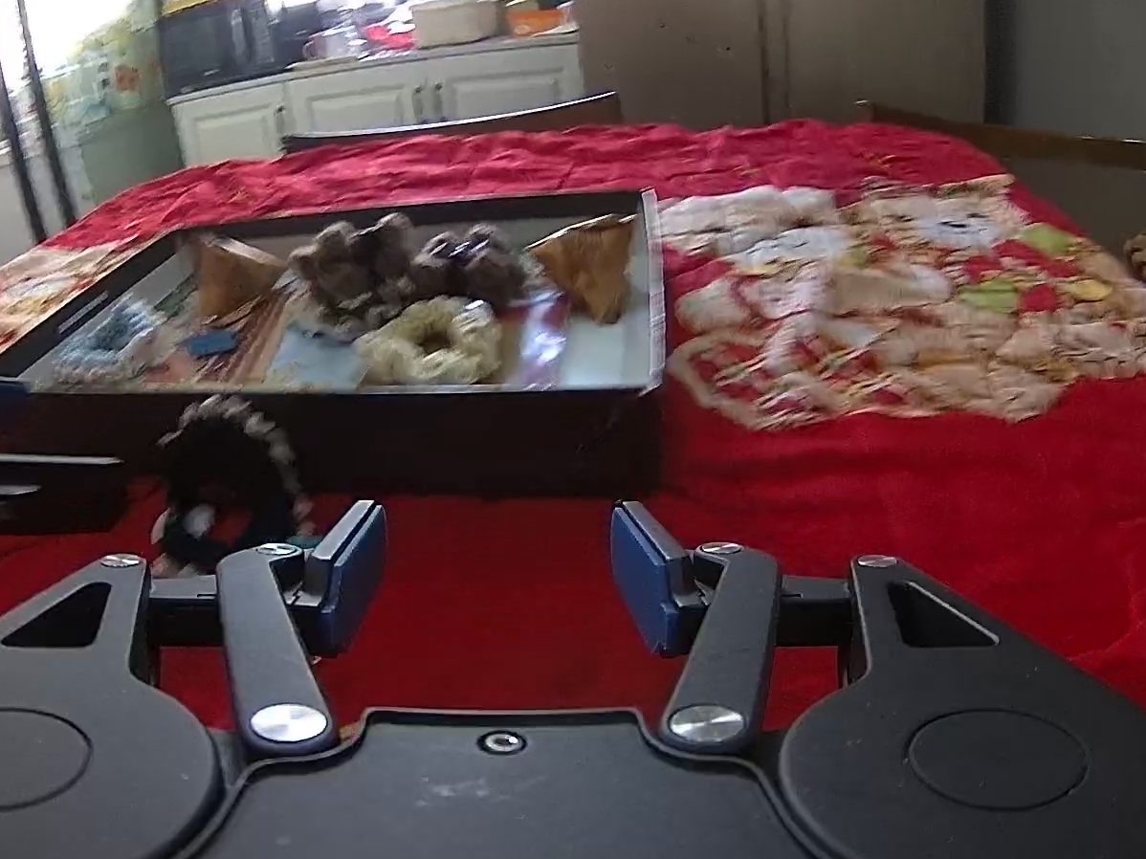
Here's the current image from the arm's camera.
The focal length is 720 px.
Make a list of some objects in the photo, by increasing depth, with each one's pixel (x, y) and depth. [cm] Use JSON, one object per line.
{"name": "black hair scrunchie", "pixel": [222, 453], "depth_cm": 23.4}
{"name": "cream scrunchie", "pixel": [437, 341], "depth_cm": 32.0}
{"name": "wooden chair", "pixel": [605, 108], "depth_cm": 81.2}
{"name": "white cabinet", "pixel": [492, 83], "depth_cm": 183.8}
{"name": "white cabinet", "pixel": [380, 97], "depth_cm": 192.1}
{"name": "white cabinet", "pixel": [250, 121], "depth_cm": 203.9}

